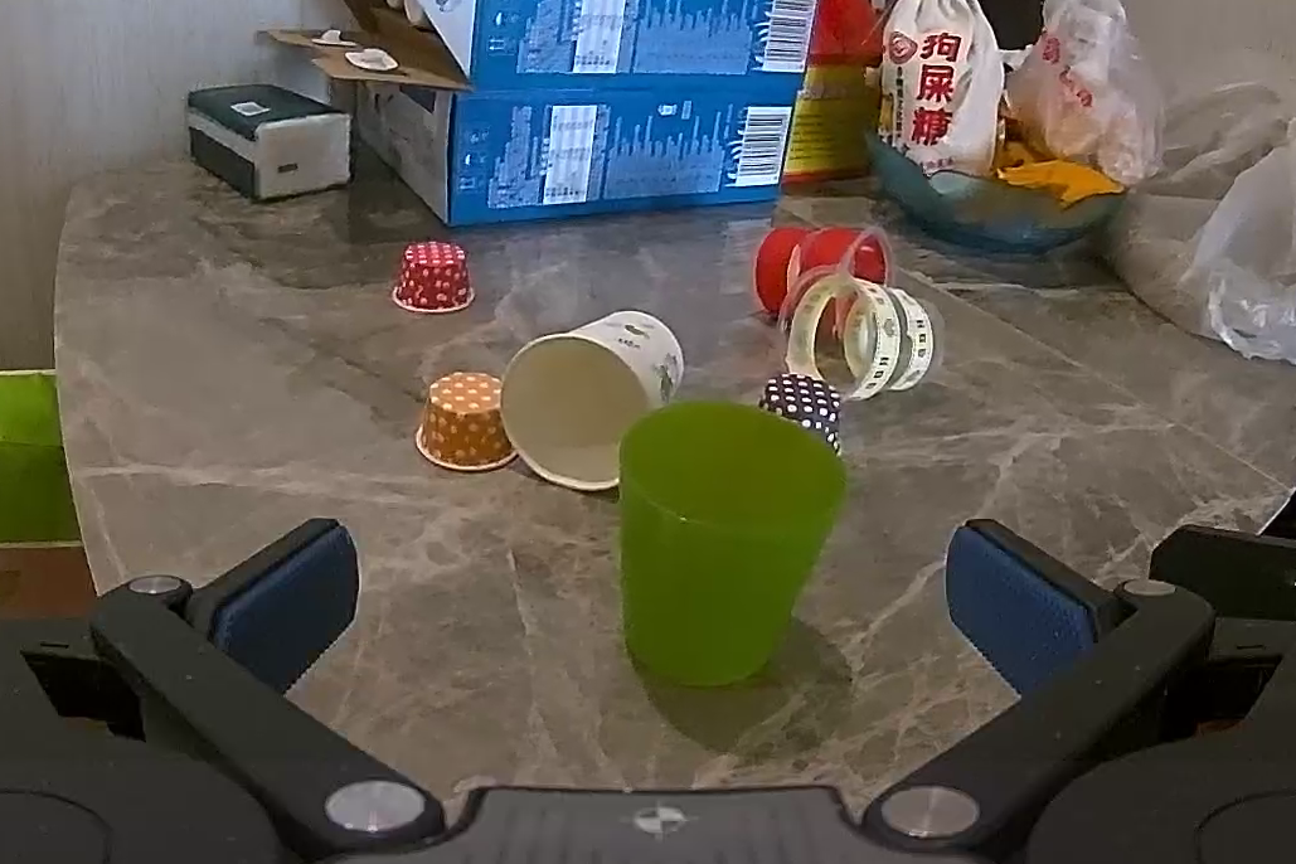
The red cup near (436, 281) never gets reached by a sideways scan starting at the image centre if the scan goes which way, right or left? Return JSON.
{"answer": "right"}
Suppose a depth sensor read the green cup near (729, 498) as exactly as far away as the red cup near (436, 281), and the reading for the red cup near (436, 281) was accurate. Was the reading for the green cup near (729, 498) too low or too high? Return JSON.
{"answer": "too high"}
From the camera's viewpoint, on which side of the red cup near (436, 281) is the green cup near (729, 498) located: right or left? Return JSON.
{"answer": "right"}
